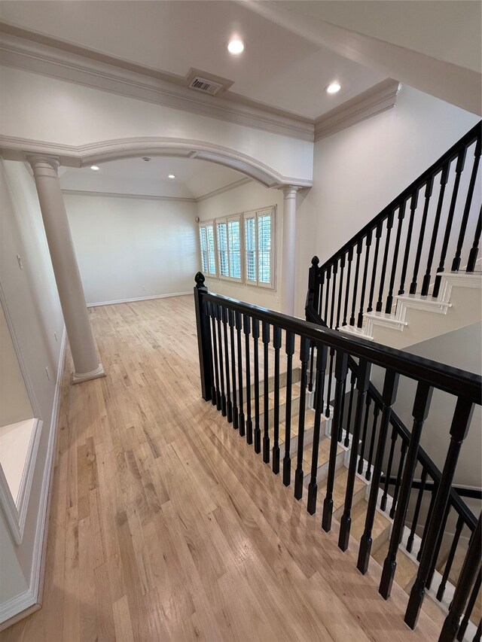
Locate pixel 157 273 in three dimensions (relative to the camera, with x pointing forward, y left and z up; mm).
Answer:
(7250, 2481, 1402)

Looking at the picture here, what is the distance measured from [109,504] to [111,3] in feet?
10.8

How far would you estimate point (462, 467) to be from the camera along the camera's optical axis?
3.03 m

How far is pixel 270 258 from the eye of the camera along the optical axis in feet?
16.3

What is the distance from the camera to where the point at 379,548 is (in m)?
1.76

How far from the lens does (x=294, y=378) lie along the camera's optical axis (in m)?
2.78

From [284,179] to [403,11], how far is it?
3.00 metres

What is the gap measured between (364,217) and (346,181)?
57 centimetres

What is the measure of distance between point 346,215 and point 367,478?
10.4 ft

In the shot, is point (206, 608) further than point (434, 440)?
No

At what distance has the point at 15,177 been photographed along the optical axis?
2.82m

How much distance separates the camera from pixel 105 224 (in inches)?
248

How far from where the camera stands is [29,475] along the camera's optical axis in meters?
1.23

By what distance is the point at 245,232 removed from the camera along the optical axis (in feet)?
18.1

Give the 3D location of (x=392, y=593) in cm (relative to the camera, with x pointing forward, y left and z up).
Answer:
(105, -64, -116)

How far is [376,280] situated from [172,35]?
3.12 metres

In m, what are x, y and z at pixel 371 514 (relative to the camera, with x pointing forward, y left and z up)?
(1.04, -0.55, -0.82)

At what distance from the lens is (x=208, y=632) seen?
94 cm

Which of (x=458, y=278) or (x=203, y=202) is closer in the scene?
(x=458, y=278)

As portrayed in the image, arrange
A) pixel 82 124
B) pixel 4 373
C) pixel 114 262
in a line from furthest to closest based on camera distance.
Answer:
pixel 114 262, pixel 82 124, pixel 4 373

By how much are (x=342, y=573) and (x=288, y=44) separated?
363 cm

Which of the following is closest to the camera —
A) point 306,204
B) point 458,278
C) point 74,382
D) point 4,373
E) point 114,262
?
point 4,373

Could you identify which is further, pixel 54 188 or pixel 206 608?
pixel 54 188
